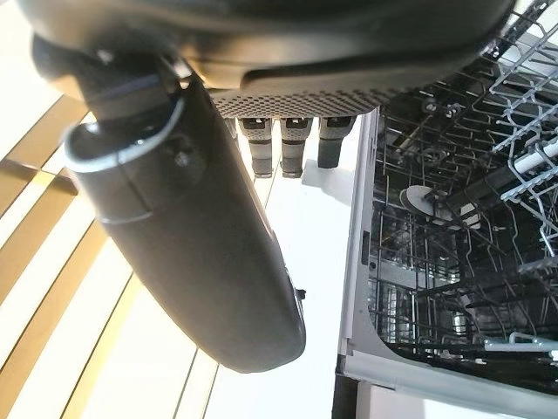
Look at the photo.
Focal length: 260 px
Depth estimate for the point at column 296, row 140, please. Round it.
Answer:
15 centimeters
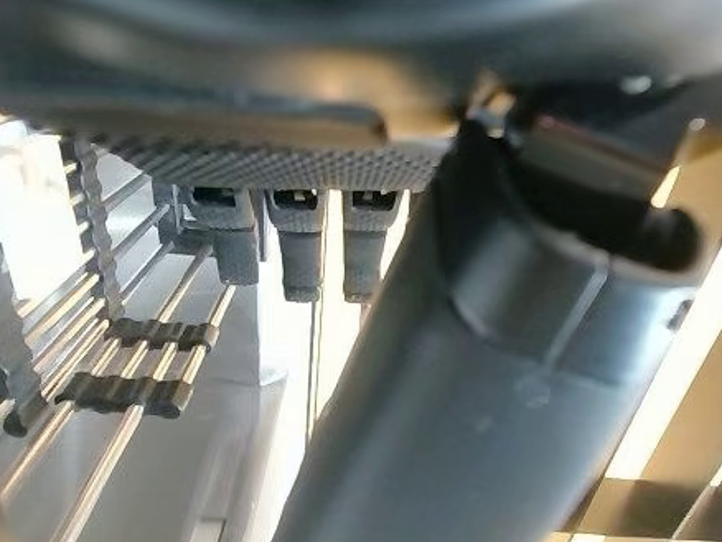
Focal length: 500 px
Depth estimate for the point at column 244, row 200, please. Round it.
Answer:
12 centimeters
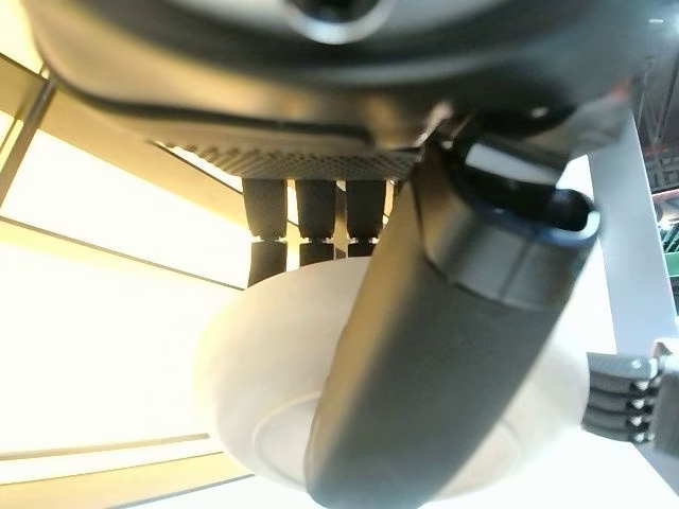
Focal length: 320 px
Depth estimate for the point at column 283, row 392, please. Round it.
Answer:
10 centimeters
